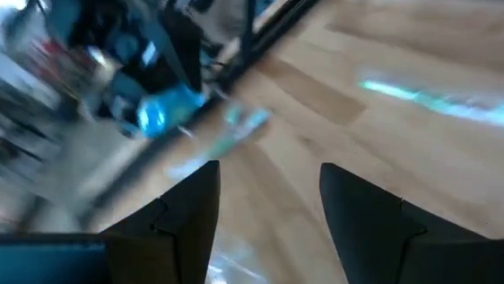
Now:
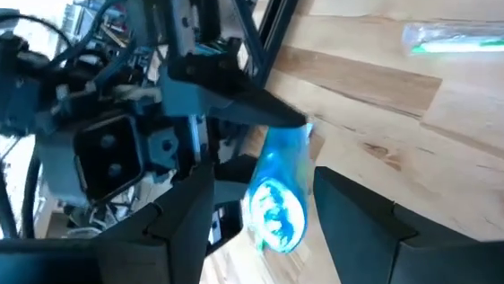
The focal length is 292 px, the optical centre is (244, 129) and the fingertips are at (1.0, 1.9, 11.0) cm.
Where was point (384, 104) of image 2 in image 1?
[323, 113]
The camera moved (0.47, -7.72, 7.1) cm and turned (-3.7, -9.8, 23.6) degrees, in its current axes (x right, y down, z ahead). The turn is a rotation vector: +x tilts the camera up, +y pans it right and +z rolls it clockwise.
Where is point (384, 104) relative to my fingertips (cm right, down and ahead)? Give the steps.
In image 1: (323, 113)
Lens distortion: small
Without the rotation = (323, 113) rotated by (3.7, 9.8, -23.6) degrees = (361, 50)
Shift in y = 50 - 104 = -54 px
Pixels from centre = 50 - 129 = -79 px
Depth = (focal length * move down - pixels from centre * move ahead) / shift = (292 * (-7.72) - (-79) * 7.1) / (-54) = (-2254.24 - (-560.9)) / (-54) = -1693.34 / (-54) = 31.4 cm
Right of the camera ~ 15.2 cm
Down from the camera ~ -2.7 cm
Offset = (right, down, depth) - fingertips = (15.2, -2.7, 31.4) - (1.0, 1.9, 11.0) = (14.2, -4.6, 20.4) cm
If I closed now, would that point be between the fingertips? no
